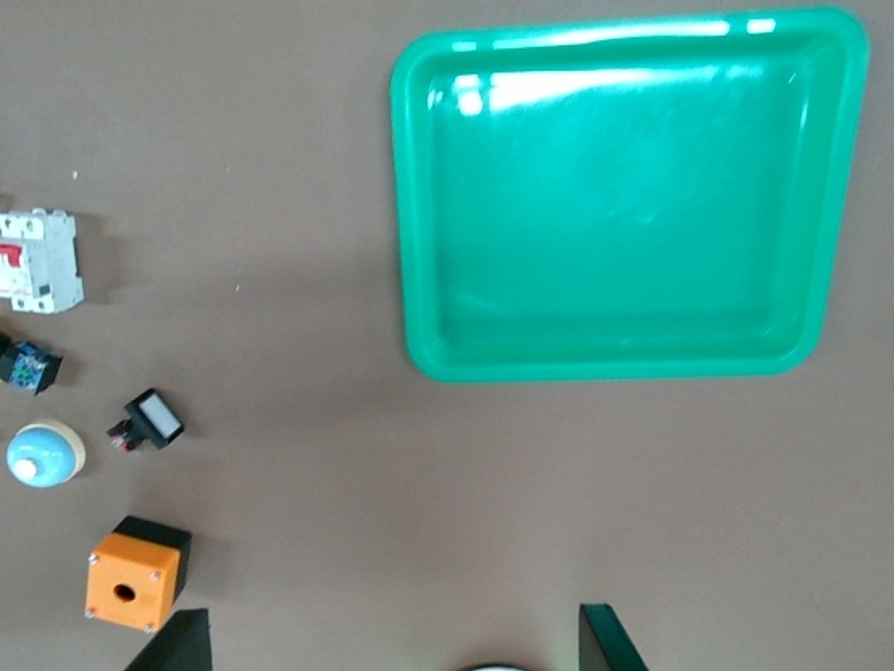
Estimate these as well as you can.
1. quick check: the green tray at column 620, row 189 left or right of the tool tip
Right.
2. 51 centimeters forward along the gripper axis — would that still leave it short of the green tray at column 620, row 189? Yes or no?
No.
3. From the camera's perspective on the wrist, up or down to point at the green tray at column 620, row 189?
Up.
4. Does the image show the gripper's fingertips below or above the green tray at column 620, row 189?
Below.
